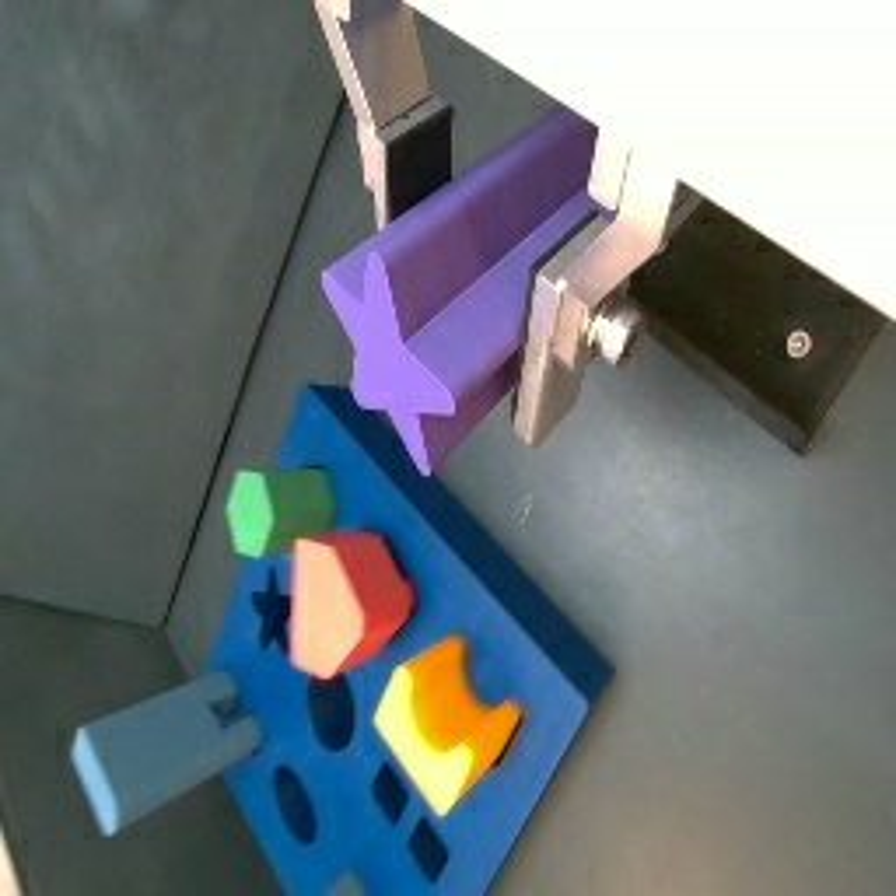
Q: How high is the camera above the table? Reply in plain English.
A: The camera is at 12.2 inches.
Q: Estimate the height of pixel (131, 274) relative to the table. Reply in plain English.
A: Its height is 3.2 inches.
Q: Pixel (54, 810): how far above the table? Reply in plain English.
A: It's 4.6 inches up.
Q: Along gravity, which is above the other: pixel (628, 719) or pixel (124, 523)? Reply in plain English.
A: Pixel (124, 523) is higher.
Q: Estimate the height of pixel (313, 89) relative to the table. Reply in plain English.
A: It's 0.9 inches up.
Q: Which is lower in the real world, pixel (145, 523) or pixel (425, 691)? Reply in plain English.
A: Pixel (145, 523) is lower.
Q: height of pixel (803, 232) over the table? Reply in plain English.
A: It's 9.1 inches up.
